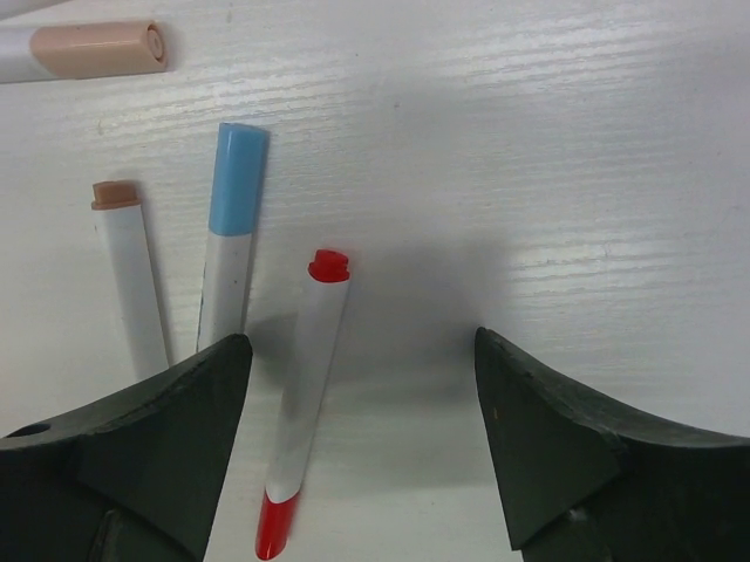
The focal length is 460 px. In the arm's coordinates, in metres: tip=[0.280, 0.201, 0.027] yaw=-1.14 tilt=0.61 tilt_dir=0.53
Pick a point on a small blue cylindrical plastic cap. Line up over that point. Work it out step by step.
Small blue cylindrical plastic cap: pixel (243, 143)
Where the gripper would land: (361, 342)
Error right in the image ≈ -0.030 m
Error up in the image ≈ 0.062 m
Image right, in the arm's axes = (cos(yaw), sin(yaw)) = (cos(-1.14), sin(-1.14)) = (0.418, -0.909)
Image up, in the arm's axes = (-sin(yaw), cos(yaw)) = (0.909, 0.418)
Move = error right · image right + error up · image up = -0.030 · (0.418, -0.909) + 0.062 · (0.909, 0.418) = (0.044, 0.053) m
New position = tip + move = (0.280, 0.201) + (0.044, 0.053) = (0.324, 0.254) m
Length of the move = √(0.044² + 0.053²) = 0.069 m
Already lined up (within 0.02 m)? 0.069 ≥ 0.02, so no
